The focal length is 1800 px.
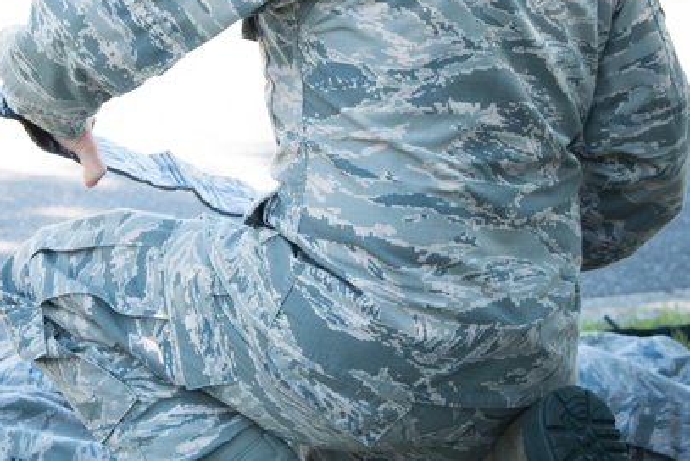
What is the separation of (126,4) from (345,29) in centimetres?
33

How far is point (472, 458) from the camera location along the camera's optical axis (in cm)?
292

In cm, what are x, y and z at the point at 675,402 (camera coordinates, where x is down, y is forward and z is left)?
(33, 348, -63)

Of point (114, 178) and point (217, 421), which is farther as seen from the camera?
point (114, 178)

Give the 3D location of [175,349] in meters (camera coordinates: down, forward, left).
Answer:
(0.19, 2.86, 0.27)

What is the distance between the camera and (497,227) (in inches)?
106

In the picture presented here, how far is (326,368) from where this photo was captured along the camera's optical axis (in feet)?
8.87

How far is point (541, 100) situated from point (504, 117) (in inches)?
3.2

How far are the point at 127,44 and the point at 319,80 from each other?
292 mm

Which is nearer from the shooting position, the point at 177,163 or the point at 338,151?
the point at 338,151

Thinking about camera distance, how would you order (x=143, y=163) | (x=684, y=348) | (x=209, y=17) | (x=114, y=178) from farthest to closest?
(x=114, y=178) → (x=684, y=348) → (x=143, y=163) → (x=209, y=17)

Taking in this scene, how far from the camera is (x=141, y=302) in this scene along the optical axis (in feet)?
9.50

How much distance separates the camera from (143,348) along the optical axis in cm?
290

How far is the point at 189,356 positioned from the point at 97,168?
1.17ft

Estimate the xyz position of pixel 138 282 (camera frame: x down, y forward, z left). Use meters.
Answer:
(0.08, 2.91, 0.33)

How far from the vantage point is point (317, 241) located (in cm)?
270

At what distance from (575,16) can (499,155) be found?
26cm

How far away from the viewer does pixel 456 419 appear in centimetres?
278

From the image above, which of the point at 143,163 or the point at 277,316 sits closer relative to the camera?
the point at 277,316

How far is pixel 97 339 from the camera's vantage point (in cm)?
296

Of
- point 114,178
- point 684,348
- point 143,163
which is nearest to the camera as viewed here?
point 143,163

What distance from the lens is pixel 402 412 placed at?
2741mm

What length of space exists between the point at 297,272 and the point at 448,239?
0.23 meters
